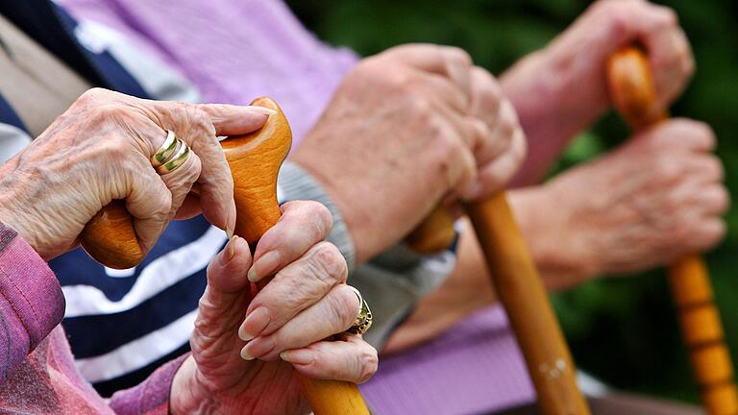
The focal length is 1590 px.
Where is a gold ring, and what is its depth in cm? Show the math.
Pixel: (362, 315)
Opposite edges: (356, 289), (361, 333)
Span in the image = sqrt((361 - 356)^2 + (333 - 289)^2) = 44 px
Actual span ≈ 2.3 cm
Depth = focal length * actual span / span in the image = 1590 * 2.3 / 44 = 83.1 cm
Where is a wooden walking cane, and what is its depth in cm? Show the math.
Pixel: (249, 225)
Opposite edges: (223, 141), (358, 412)
Span in the image = sqrt((358 - 223)^2 + (412 - 141)^2) = 303 px
Actual span ≈ 15.1 cm
Depth = focal length * actual span / span in the image = 1590 * 15.1 / 303 = 79.2 cm
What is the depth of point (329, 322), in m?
0.79
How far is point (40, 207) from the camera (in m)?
0.73
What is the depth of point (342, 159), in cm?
103.8
